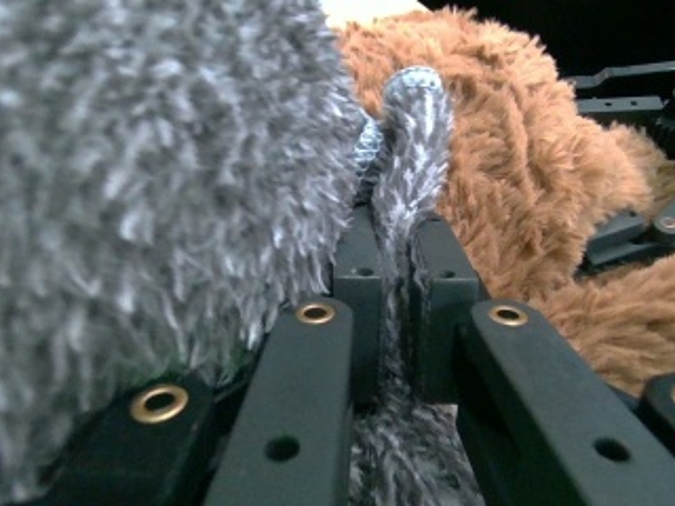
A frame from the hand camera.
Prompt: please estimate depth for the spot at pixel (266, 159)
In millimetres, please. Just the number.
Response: 80

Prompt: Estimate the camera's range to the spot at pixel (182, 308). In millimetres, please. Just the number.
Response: 74

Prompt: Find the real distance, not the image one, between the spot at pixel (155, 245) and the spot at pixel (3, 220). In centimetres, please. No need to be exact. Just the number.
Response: 2

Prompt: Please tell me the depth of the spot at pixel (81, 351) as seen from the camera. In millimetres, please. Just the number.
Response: 68

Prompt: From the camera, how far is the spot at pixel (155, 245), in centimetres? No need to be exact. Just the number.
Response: 7

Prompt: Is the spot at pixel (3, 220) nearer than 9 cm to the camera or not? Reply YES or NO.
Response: YES

